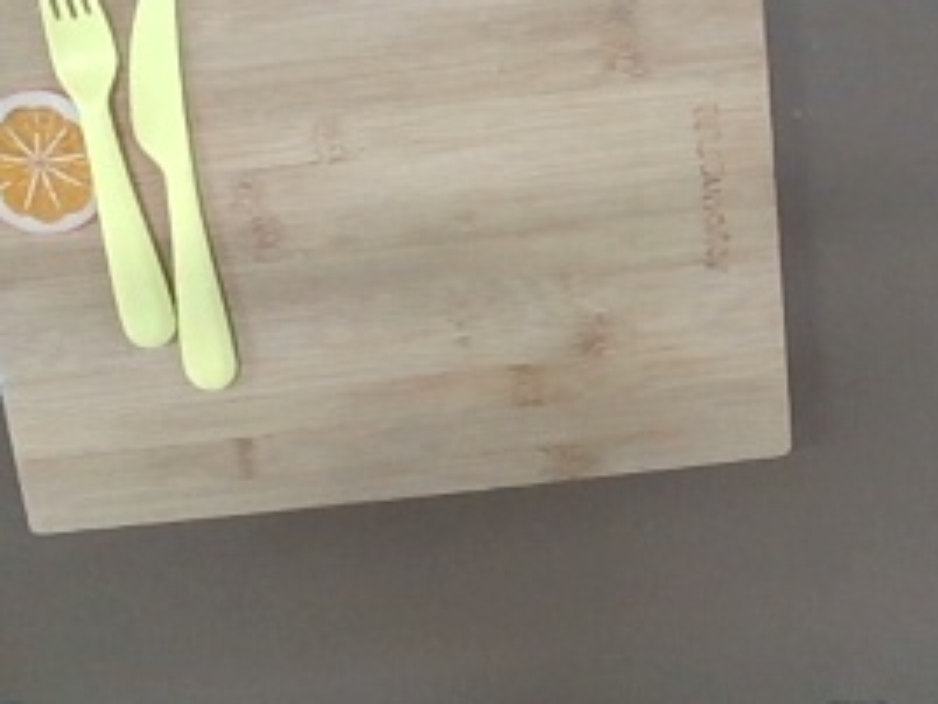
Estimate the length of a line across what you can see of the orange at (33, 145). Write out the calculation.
Actual size ≈ 5.6 cm
Edges: (33, 92), (33, 232)
Size in the image = 232 − 92 = 140 px
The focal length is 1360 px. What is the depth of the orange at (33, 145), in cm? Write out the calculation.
Depth = focal length × actual size ÷ size in the image = 1360 × 5.6 ÷ 140 = 54.4 cm
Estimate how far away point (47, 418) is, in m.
0.566
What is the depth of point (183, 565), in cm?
59.5
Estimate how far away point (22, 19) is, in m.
0.530
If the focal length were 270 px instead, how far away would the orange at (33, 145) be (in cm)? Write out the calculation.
Depth = focal length × actual size ÷ size in the image = 270 × 5.6 ÷ 140 = 10.8 cm
